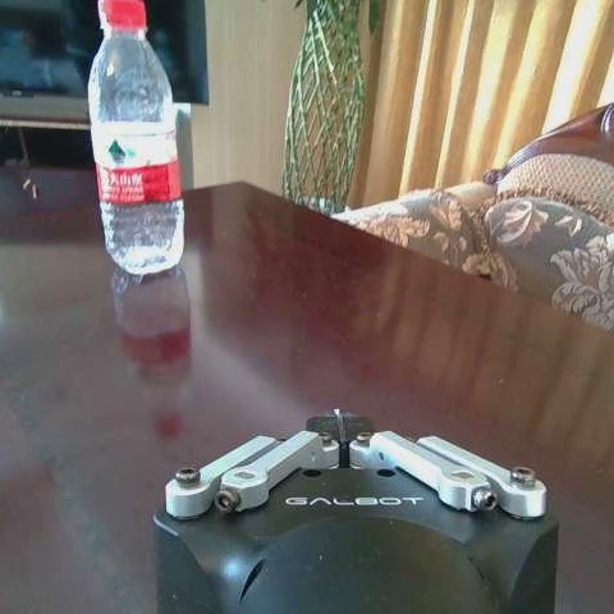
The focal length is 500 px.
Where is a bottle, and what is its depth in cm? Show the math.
Location: (132, 114)
Edge pixels: (93, 140), (174, 131)
Size in the image = √((174 - 93)² + (140 - 131)²) = 81 px
Real size ≈ 6.2 cm
Depth = focal length · real size / size in the image = 500 · 6.2 / 81 = 38.3 cm
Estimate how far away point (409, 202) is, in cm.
139.8
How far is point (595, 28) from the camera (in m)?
1.783
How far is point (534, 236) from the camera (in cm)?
128.6
